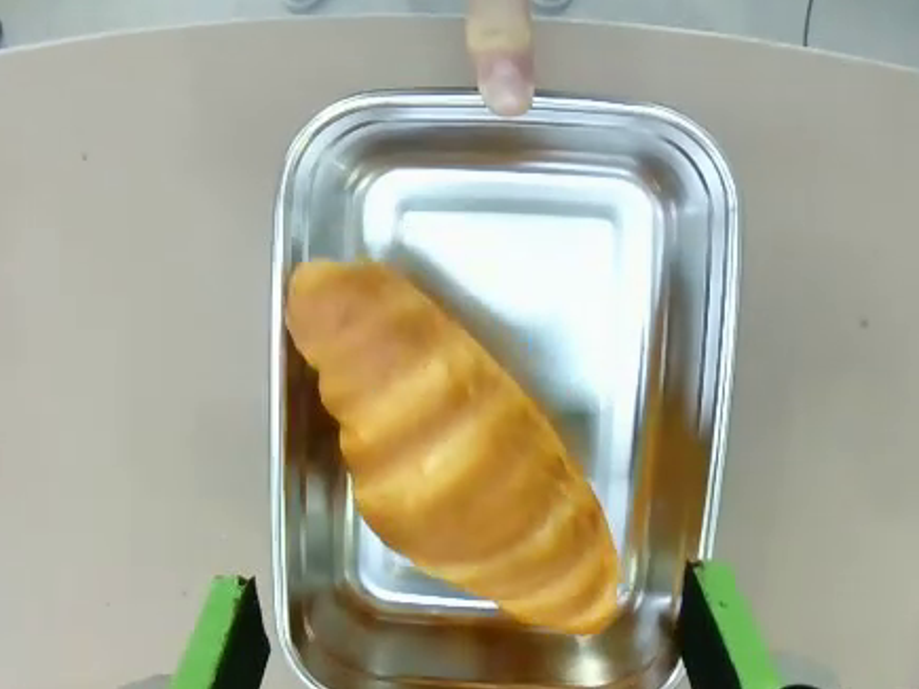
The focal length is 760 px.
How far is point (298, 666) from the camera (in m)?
0.22
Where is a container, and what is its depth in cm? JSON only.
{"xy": [569, 227], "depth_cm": 24.2}
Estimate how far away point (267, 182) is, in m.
0.26
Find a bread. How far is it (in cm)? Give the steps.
Location: (465, 478)
Endpoints: (370, 523), (518, 384)
Apparent size = √((518 - 370)² + (523 - 384)²) = 203 px
Physical size ≈ 5.6 cm
Depth = focal length · physical size / apparent size = 760 · 5.6 / 203 = 21.0 cm
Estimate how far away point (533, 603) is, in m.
0.21
